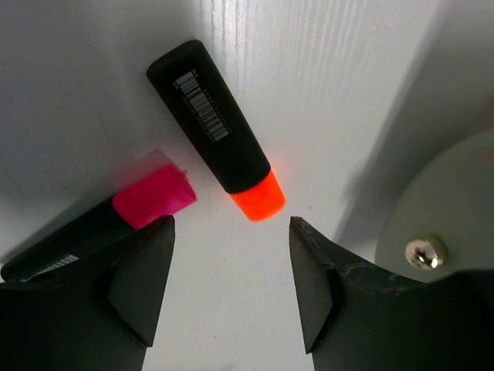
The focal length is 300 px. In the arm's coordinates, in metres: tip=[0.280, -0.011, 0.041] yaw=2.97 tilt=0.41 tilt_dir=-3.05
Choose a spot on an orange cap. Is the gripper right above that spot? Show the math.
Orange cap: at (263, 200)
Where the gripper would land: (211, 183)
Error right in the picture ≈ 0.025 m
Error up in the picture ≈ -0.008 m
Picture right, in the arm's axes = (cos(yaw), sin(yaw)) = (cos(2.97), sin(2.97)) = (-0.985, 0.171)
Picture up, in the arm's axes = (-sin(yaw), cos(yaw)) = (-0.171, -0.985)
Move = error right · picture right + error up · picture up = 0.025 · (-0.985, 0.171) + (-0.008) · (-0.171, -0.985) = (-0.023, 0.012) m
Goal = tip + move = (0.280, -0.011) + (-0.023, 0.012) = (0.257, 0.001) m
Length of the move = √((-0.023)² + 0.012²) = 0.026 m
Lined up (within 0.02 m)? 0.026 ≥ 0.02, so no
